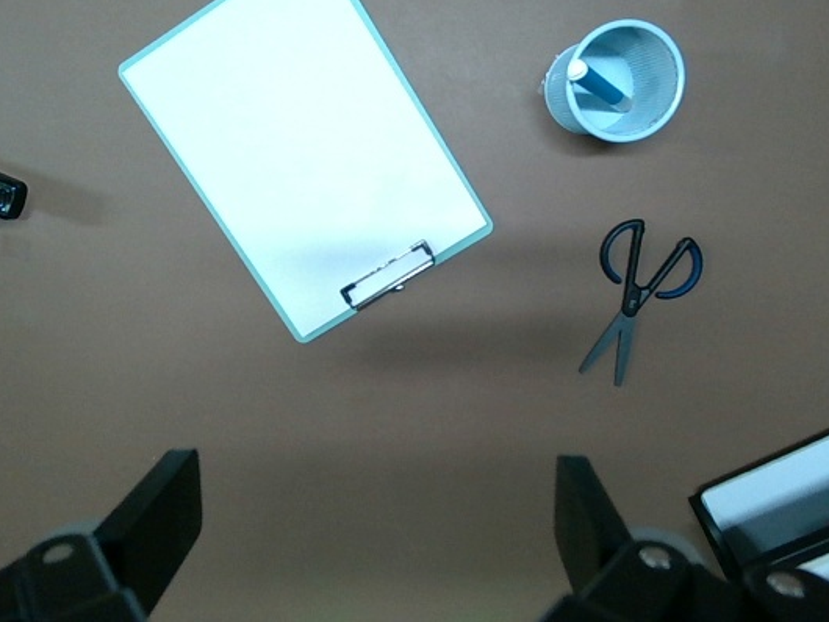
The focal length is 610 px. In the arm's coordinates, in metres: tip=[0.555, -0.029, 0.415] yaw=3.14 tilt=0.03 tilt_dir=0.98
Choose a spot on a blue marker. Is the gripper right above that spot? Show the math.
Blue marker: at (584, 75)
Going straight down, the gripper lands at: (415, 250)
Error right in the image ≈ 0.127 m
Error up in the image ≈ 0.142 m
Image right, in the arm's axes = (cos(yaw), sin(yaw)) = (cos(3.14), sin(3.14)) = (-1.000, 0.002)
Image up, in the arm's axes = (-sin(yaw), cos(yaw)) = (-0.002, -1.000)
Move = error right · image right + error up · image up = 0.127 · (-1.000, 0.002) + 0.142 · (-0.002, -1.000) = (-0.127, -0.142) m
New position = tip + move = (0.555, -0.029) + (-0.127, -0.142) = (0.428, -0.171) m
Length of the move = √((-0.127)² + (-0.142)²) = 0.191 m
Lined up (within 0.02 m)? 0.191 ≥ 0.02, so no
